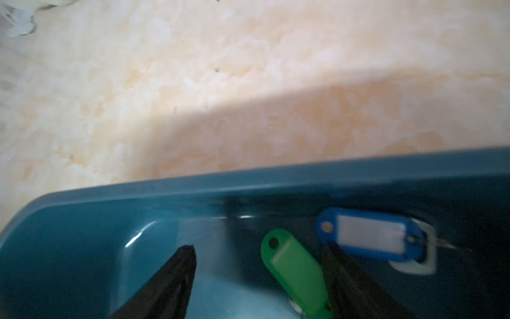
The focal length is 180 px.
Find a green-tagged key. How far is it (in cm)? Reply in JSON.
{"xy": [289, 261], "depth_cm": 9.5}
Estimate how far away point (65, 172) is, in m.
0.18
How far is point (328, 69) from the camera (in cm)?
12.1
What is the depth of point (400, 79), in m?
0.11
